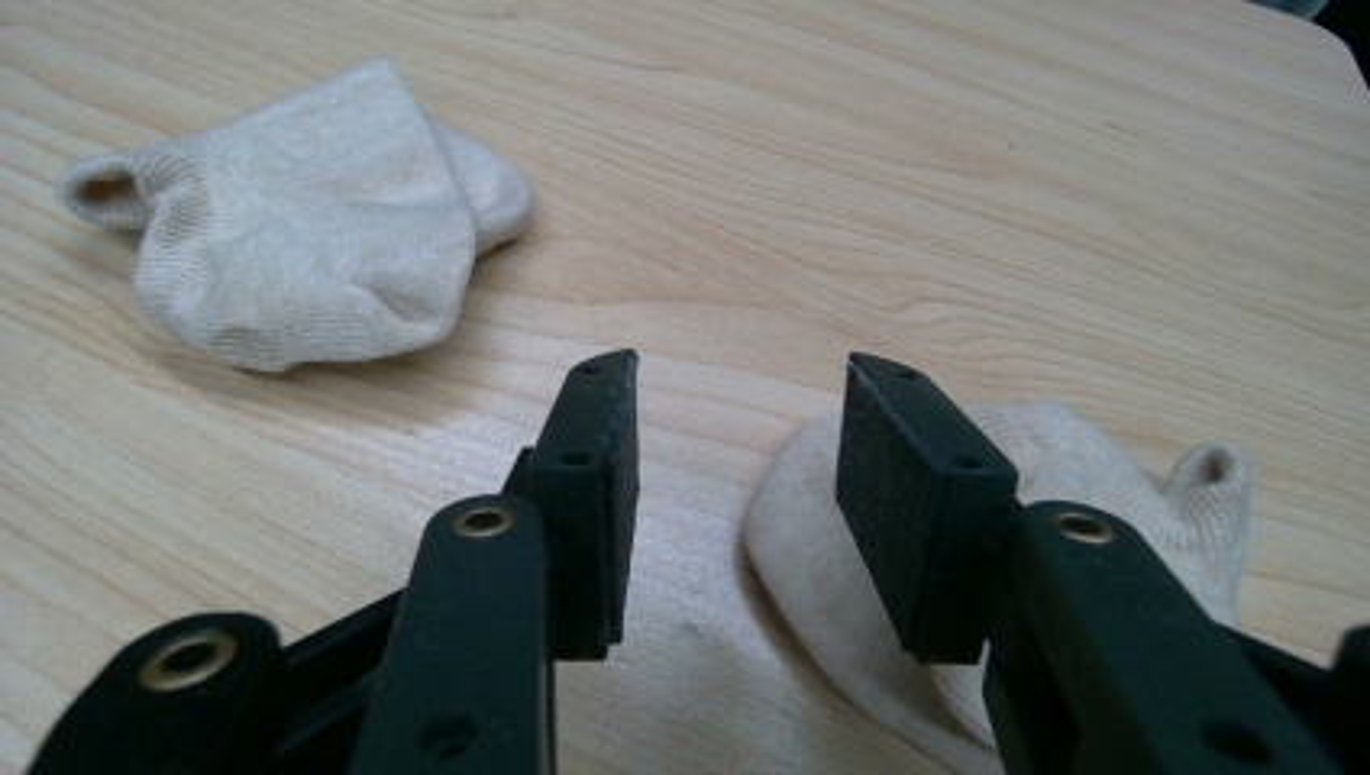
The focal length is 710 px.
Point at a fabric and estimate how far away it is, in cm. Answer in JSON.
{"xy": [321, 211], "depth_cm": 15.8}
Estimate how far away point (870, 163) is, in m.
0.230
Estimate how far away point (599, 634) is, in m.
0.078
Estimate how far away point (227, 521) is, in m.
0.132
